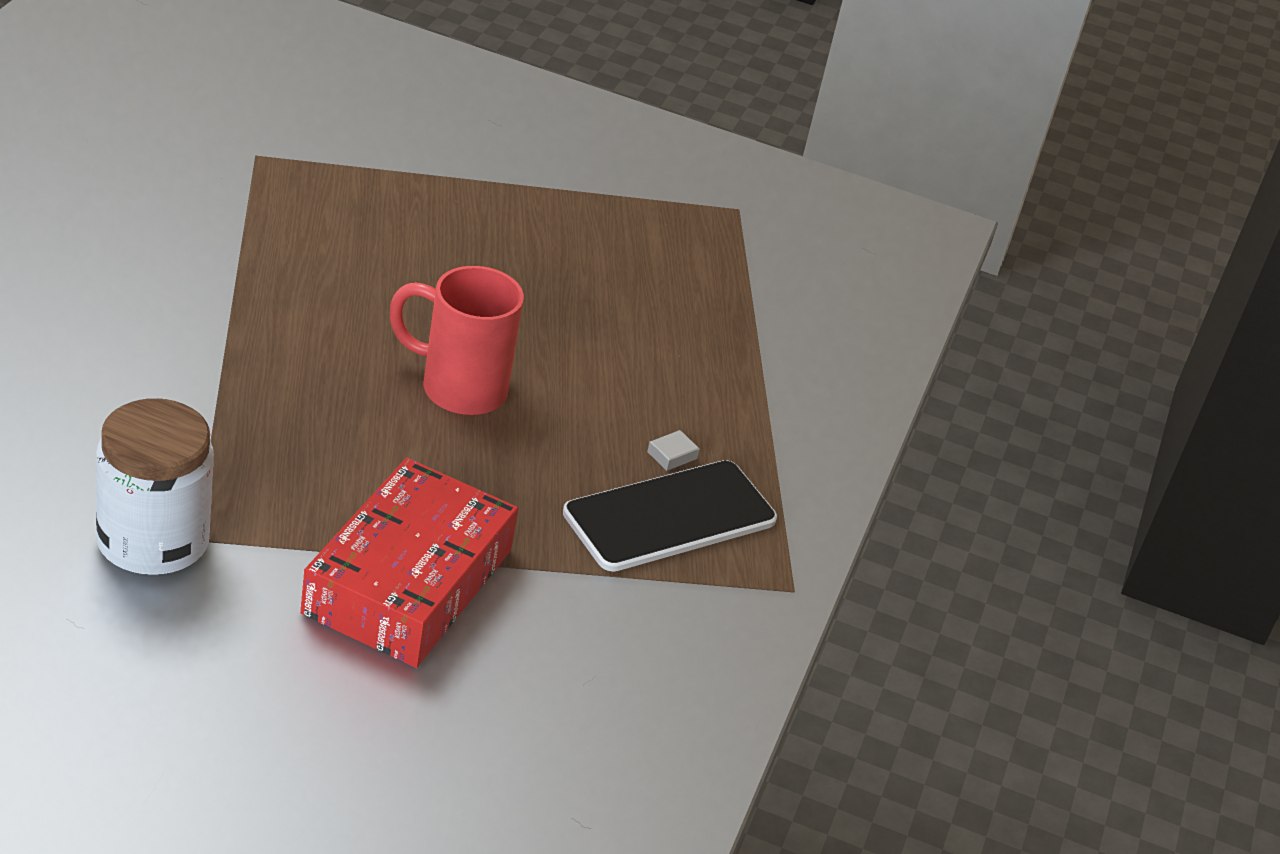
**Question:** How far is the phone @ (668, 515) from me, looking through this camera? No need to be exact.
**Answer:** approximately 5 feet

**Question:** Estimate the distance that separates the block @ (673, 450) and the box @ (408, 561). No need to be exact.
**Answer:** approximately 1 foot

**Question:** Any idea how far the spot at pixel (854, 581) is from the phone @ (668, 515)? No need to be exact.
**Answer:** approximately 4 feet

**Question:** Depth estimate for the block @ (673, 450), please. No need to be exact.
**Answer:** approximately 5 feet

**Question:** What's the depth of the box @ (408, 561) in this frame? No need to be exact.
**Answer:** approximately 5 feet

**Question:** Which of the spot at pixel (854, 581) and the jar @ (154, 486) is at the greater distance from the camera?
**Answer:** the spot at pixel (854, 581)

